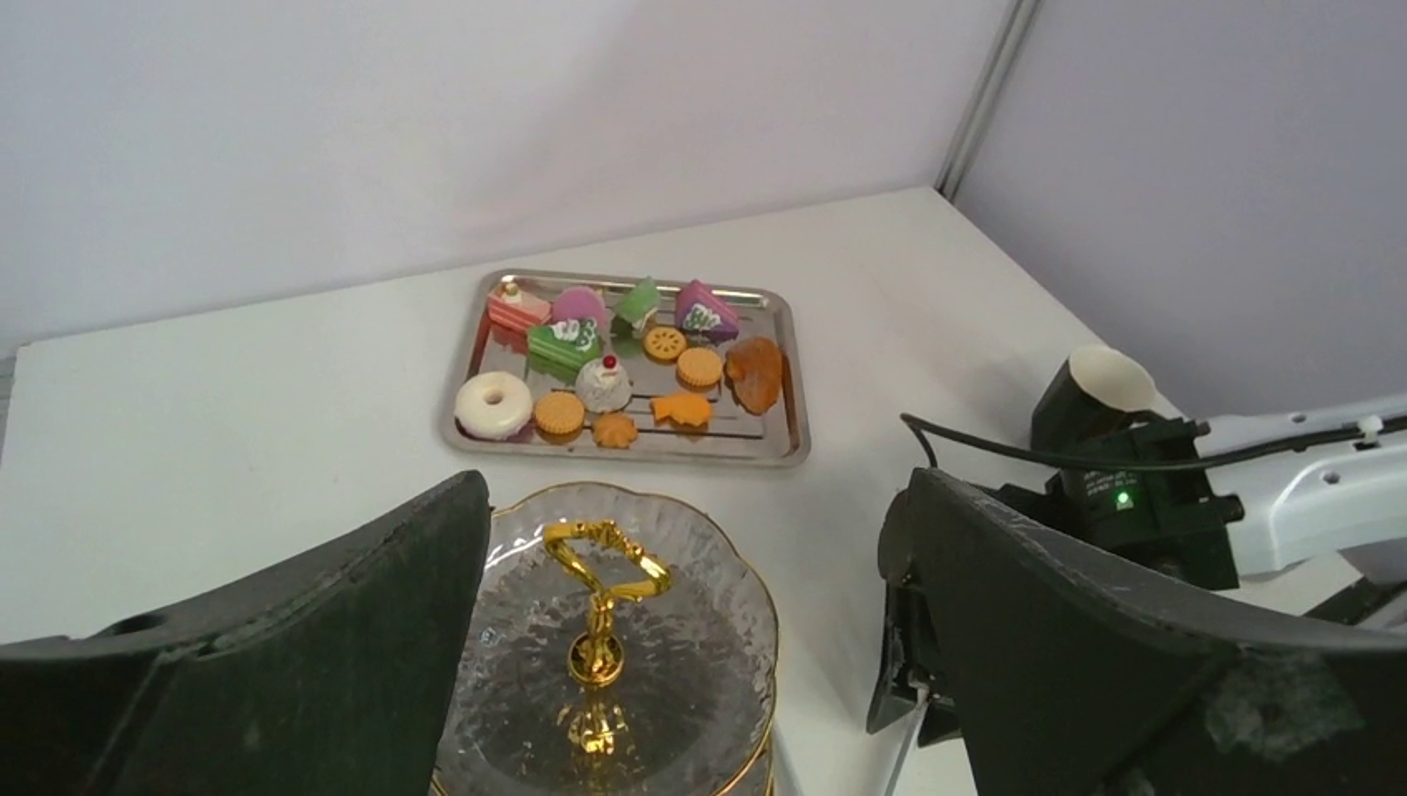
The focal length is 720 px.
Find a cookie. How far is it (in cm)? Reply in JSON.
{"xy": [559, 413], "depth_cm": 67.6}
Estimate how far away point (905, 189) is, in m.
1.058
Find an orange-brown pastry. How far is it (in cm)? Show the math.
Position in the image: (754, 357)
Endpoints: (732, 385), (784, 365)
Span in the image = √((784 - 732)² + (385 - 365)²) = 56 px
True span ≈ 5.9 cm
Distance from the camera = focal length × true span / span in the image = 720 × 5.9 / 56 = 75.9 cm
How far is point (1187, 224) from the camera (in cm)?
80.8
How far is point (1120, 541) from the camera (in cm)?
33.0
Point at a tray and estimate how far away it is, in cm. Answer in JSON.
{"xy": [754, 440], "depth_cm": 70.2}
